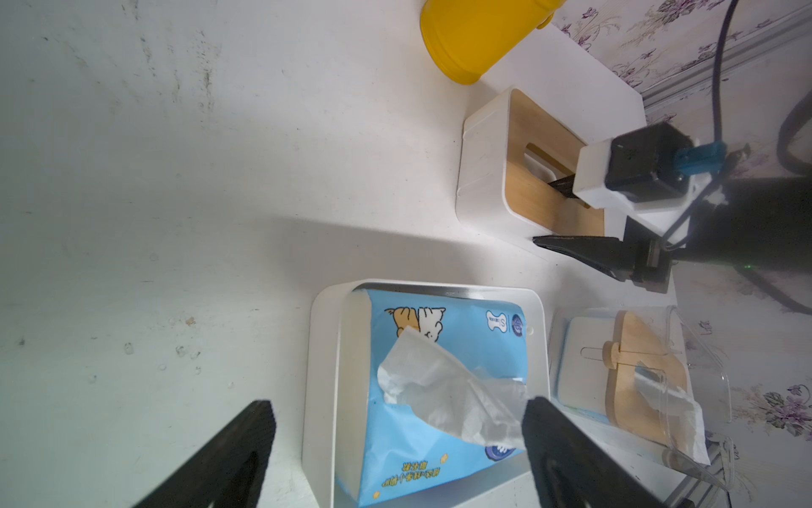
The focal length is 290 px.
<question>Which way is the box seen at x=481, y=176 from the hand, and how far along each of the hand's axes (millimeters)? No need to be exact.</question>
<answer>Head 74 mm to the right, 27 mm up and 199 mm forward.</answer>
